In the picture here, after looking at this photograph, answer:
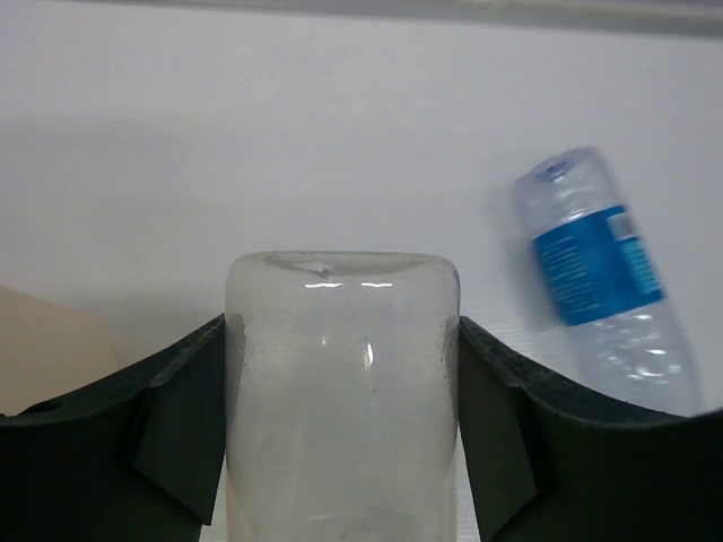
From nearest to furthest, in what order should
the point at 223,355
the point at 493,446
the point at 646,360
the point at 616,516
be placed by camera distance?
the point at 616,516 < the point at 493,446 < the point at 223,355 < the point at 646,360

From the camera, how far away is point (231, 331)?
0.434 ft

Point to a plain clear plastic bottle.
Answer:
(341, 395)

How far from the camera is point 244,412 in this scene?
0.128 m

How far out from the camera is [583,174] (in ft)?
0.883

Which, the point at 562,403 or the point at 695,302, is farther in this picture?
the point at 695,302

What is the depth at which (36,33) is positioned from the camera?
0.322 m

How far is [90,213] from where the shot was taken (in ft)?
0.973

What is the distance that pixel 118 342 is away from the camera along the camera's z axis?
0.922ft

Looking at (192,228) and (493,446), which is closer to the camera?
(493,446)

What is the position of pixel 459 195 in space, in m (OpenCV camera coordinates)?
(0.069, -0.060, 0.324)

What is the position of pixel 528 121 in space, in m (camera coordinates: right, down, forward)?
(0.127, -0.122, 0.343)

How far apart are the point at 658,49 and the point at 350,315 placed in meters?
0.401

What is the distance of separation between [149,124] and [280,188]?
0.346 ft

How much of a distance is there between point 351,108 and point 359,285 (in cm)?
23.7

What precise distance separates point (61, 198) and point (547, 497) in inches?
13.33

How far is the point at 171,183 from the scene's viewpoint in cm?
30.6

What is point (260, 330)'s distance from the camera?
5.11 inches
